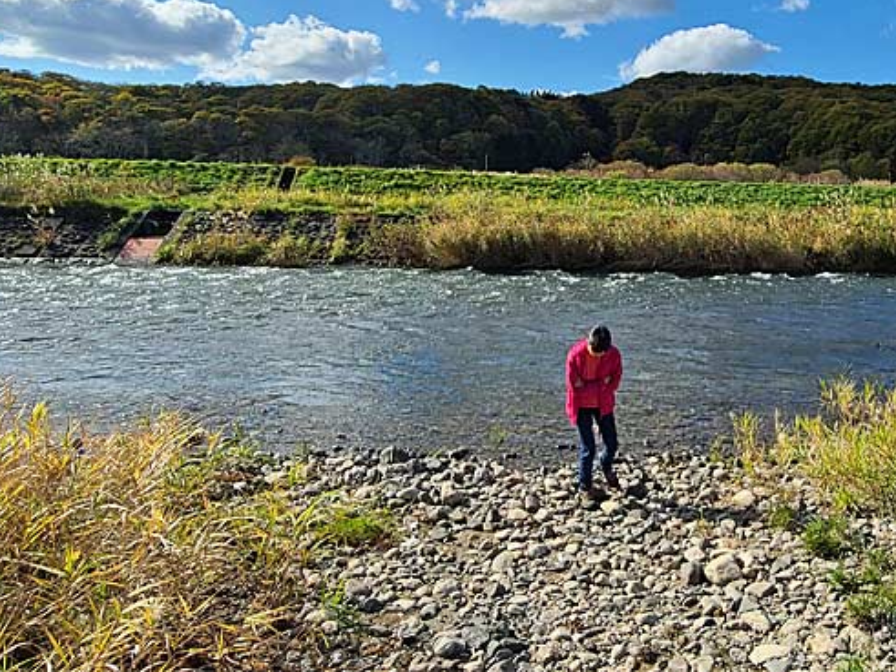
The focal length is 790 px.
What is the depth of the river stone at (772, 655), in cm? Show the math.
Opposite edges: (748, 656), (789, 656)
Real size ≈ 22.0 cm
Apparent size = 789 - 748 = 41 px
Distance from the camera = focal length × real size / apparent size = 790 × 22.0 / 41 = 423.9 cm
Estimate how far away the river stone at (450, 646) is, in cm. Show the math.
Opposite edges: (432, 646), (468, 646)
Real size ≈ 19.9 cm
Apparent size = 468 - 432 = 36 px
Distance from the camera = focal length × real size / apparent size = 790 × 19.9 / 36 = 436.7 cm
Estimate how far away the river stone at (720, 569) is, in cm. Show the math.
Opposite edges: (705, 577), (740, 562)
Real size ≈ 25.9 cm
Apparent size = √((740 - 705)² + (577 - 562)²) = 38 px
Distance from the camera = focal length × real size / apparent size = 790 × 25.9 / 38 = 538.4 cm
